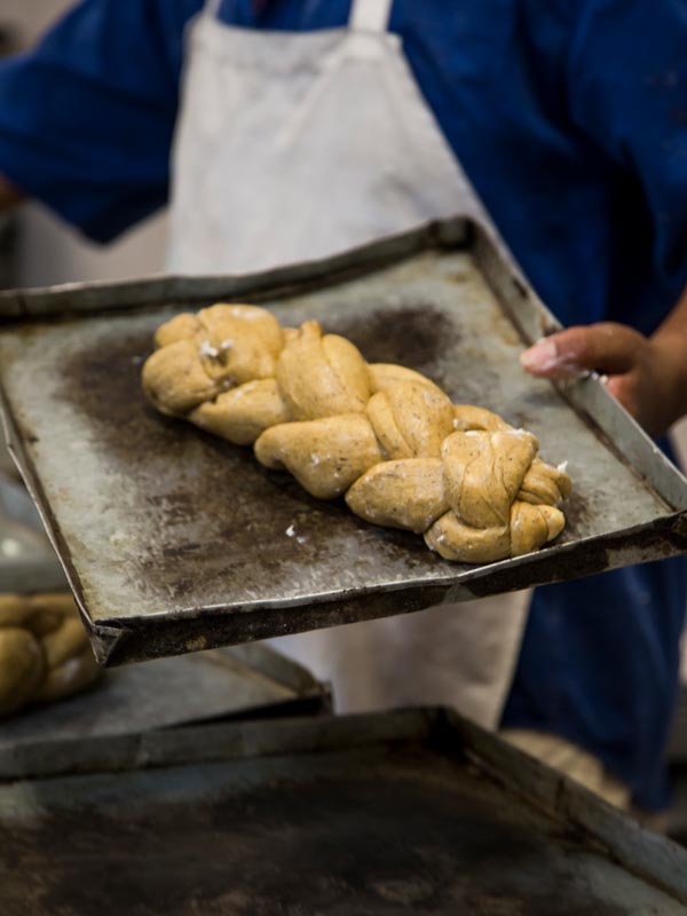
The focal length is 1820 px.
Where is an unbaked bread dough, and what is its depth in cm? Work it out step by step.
Position in the image: (360, 431)
Edges: (157, 338), (562, 527)
Span in pixels = sqrt((562 - 157)^2 + (527 - 338)^2) = 447 px
Actual span ≈ 33.0 cm
Distance = focal length * actual span / span in pixels = 1820 * 33.0 / 447 = 134.4 cm
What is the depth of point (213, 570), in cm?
125.6
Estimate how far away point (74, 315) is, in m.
1.56
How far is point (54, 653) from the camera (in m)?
1.54
